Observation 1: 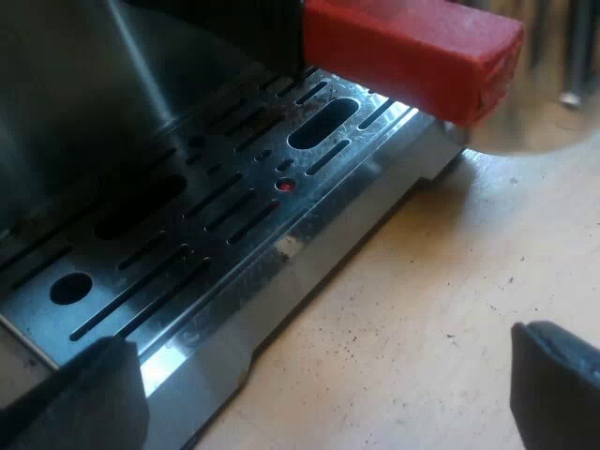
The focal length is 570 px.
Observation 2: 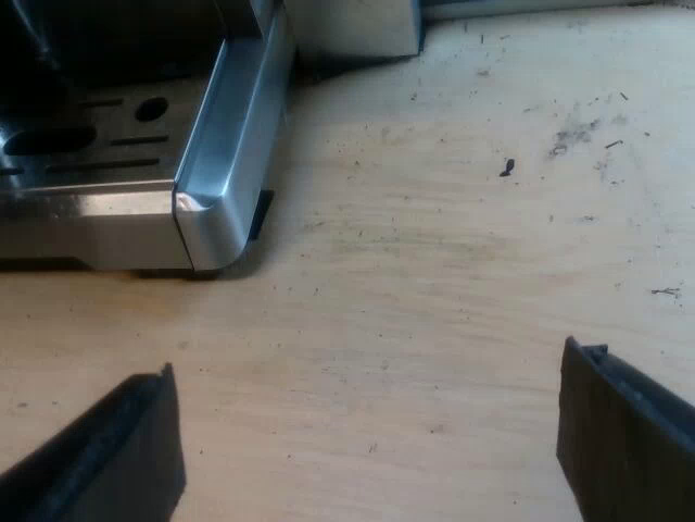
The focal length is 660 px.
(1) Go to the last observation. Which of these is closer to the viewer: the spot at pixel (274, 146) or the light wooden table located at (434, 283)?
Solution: light wooden table located at (434, 283)
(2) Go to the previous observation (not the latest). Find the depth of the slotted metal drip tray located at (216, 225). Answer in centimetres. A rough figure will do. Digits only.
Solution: 29
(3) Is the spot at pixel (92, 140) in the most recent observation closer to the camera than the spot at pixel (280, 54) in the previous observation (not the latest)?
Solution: No
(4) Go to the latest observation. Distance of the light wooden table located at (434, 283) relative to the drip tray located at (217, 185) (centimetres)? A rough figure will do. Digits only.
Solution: 12
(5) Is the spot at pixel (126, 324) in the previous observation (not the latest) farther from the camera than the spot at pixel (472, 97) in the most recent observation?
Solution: No
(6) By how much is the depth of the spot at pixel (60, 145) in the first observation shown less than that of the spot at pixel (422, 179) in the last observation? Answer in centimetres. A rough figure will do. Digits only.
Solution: 7
